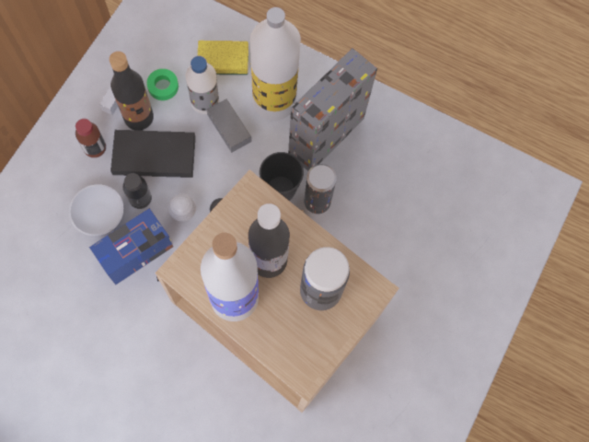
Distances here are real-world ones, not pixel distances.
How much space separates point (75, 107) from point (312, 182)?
526 millimetres

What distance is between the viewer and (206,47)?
1.603 m

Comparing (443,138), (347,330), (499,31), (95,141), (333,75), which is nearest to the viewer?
(347,330)

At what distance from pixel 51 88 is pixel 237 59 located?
579 mm

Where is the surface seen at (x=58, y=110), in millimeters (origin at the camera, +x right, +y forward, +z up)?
(-470, 1577, 219)

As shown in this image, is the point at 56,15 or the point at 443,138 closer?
the point at 443,138

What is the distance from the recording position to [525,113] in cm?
247.3

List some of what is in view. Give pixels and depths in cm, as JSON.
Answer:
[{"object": "ball", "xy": [182, 207], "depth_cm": 147.0}, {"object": "jar", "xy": [324, 278], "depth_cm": 111.2}]

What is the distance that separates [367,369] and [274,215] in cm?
50.8

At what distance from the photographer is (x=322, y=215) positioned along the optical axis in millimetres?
1527

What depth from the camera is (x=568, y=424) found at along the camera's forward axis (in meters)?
2.188

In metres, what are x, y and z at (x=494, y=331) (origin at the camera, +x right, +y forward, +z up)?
(0.371, 1.469, -0.205)

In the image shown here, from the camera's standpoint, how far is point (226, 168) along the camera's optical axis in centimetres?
155.1

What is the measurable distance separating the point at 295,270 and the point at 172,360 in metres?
0.331

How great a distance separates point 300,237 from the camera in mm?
1279

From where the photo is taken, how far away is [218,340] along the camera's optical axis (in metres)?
1.436

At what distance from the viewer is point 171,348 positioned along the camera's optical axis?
144.1 cm

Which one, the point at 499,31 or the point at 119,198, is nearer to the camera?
the point at 119,198
